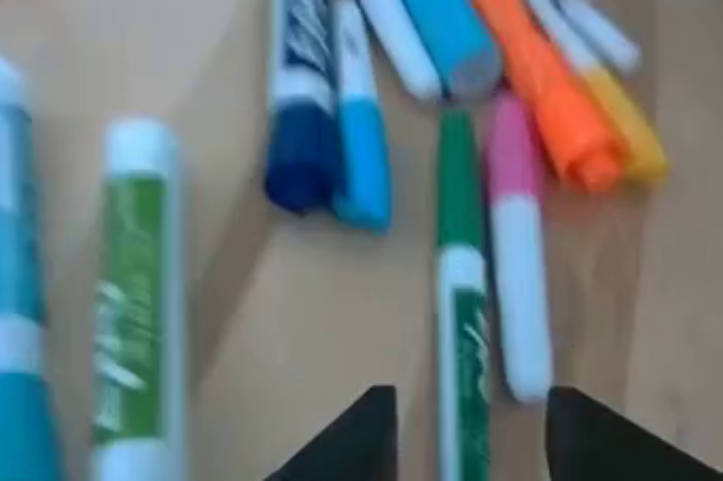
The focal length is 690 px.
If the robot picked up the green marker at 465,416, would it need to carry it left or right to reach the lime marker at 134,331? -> left
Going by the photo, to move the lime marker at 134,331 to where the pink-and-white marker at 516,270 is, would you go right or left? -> right
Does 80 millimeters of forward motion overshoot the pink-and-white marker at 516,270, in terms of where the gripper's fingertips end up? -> yes
